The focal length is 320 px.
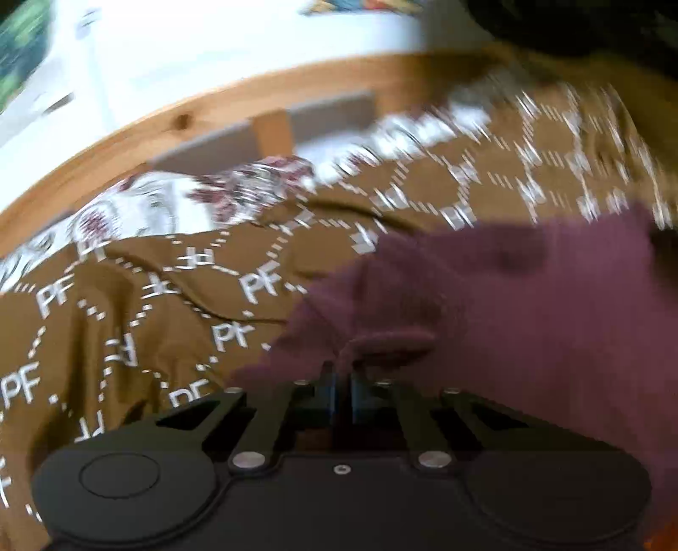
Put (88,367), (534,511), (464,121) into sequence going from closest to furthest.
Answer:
(534,511)
(88,367)
(464,121)

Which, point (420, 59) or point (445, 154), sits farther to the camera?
point (420, 59)

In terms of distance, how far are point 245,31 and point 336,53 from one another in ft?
0.49

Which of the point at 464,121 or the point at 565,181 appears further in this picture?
the point at 464,121

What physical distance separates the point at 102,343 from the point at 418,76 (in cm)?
53.6

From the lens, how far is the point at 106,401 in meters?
0.15

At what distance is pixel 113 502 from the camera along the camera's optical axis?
3.9cm

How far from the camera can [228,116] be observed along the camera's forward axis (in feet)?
1.10

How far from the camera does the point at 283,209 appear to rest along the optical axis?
304 millimetres

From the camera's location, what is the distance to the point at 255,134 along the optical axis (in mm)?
366

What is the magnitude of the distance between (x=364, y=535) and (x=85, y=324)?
22.1 centimetres

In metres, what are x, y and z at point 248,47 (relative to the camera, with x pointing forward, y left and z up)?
(0.338, 0.135, 0.350)

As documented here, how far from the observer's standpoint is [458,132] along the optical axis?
1.074ft

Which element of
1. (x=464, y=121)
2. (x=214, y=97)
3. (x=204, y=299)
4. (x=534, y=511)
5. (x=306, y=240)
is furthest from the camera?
(x=464, y=121)

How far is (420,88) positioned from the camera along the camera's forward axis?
427 millimetres

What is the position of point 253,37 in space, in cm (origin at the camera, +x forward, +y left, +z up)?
(33.1, 12.9, 36.7)

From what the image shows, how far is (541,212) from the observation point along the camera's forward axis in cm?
27.2

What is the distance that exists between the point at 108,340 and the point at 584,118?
554 millimetres

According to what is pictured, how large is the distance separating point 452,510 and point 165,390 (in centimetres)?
21.1

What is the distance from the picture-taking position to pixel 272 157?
15.16 inches

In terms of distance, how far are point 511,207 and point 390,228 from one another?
5.14 inches

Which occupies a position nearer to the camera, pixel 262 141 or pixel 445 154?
pixel 445 154

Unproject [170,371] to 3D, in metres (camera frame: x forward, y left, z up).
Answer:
(0.202, 0.125, -0.057)
